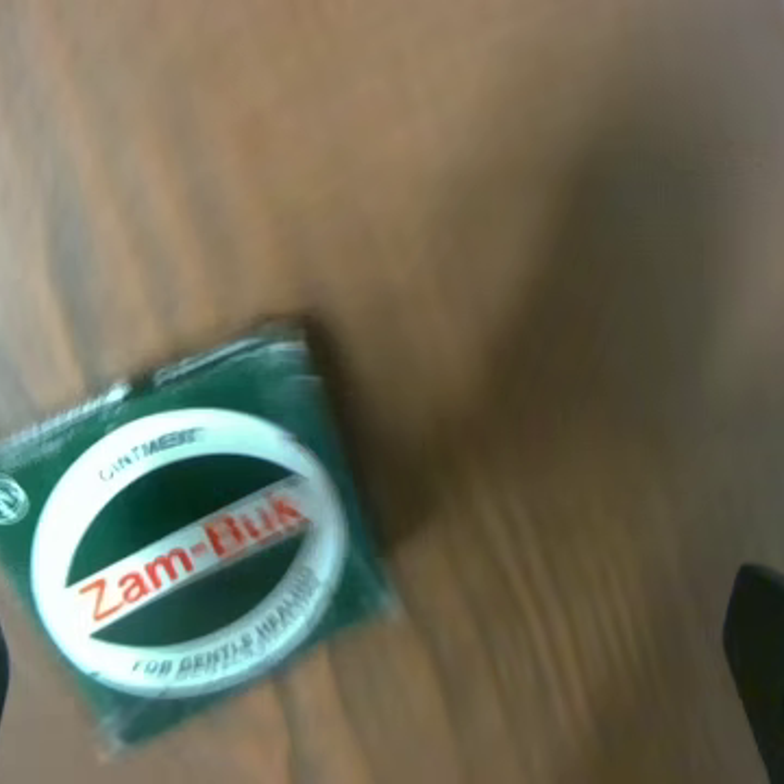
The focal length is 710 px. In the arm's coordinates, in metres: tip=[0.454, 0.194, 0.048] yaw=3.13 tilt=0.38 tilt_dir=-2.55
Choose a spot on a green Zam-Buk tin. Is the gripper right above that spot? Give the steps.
Green Zam-Buk tin: pixel (166, 512)
Going straight down, the gripper lands at: (284, 538)
Error right in the picture ≈ -0.021 m
Error up in the picture ≈ 0.008 m
Picture right, in the arm's axes = (cos(yaw), sin(yaw)) = (cos(3.13), sin(3.13)) = (-1.000, 0.012)
Picture up, in the arm's axes = (-sin(yaw), cos(yaw)) = (-0.012, -1.000)
Move = error right · picture right + error up · picture up = -0.021 · (-1.000, 0.012) + 0.008 · (-0.012, -1.000) = (0.021, -0.008) m
Target = tip + move = (0.454, 0.194) + (0.021, -0.008) = (0.475, 0.186) m
Length of the move = √(0.021² + (-0.008)²) = 0.022 m
Lined up (within 0.02 m)? 0.022 ≥ 0.02, so no
